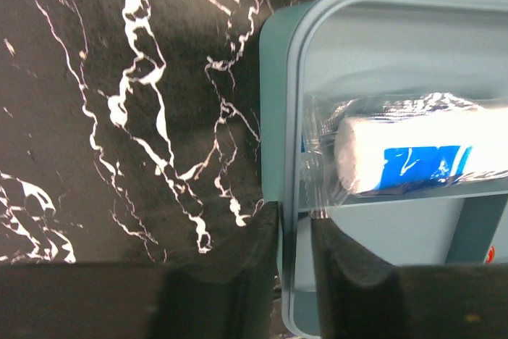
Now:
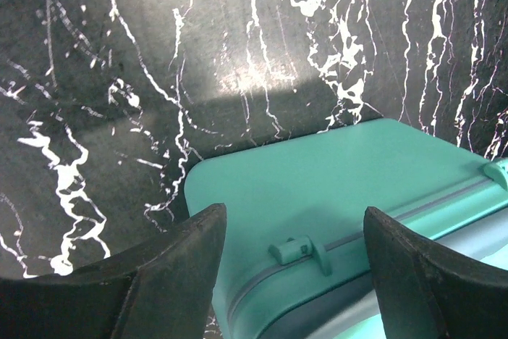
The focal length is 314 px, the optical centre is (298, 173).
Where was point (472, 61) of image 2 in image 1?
out of view
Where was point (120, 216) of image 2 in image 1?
[180, 65]
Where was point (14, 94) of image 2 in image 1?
out of view
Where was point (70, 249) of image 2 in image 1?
[127, 92]
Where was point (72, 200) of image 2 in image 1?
[136, 29]
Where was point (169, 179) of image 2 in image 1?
[236, 31]
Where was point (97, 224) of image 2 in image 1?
[156, 68]
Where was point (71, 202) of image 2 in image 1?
[134, 32]
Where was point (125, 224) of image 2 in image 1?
[184, 77]
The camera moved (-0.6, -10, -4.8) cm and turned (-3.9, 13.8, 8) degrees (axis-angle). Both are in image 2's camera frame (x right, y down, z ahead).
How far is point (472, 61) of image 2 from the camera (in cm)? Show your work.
Match in image 1: out of view, so can't triangulate
Depth by eye: about 32.8 cm
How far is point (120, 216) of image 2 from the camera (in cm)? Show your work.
Match in image 1: (180, 65)
Lens distortion: small
Without the rotation = (180, 65) rotated by (3.9, -13.8, -8) degrees = (59, 49)
Disparity in y = 49 - 216 = -167 px
Pixels from centre = 49 - 173 = -124 px
Depth = (focal length * move down - pixels from centre * move ahead) / disparity = (314 * (-10) - (-124) * (-4.8)) / (-167) = (-3140 - 595.2) / (-167) = -3735.2 / (-167) = 22.4 cm
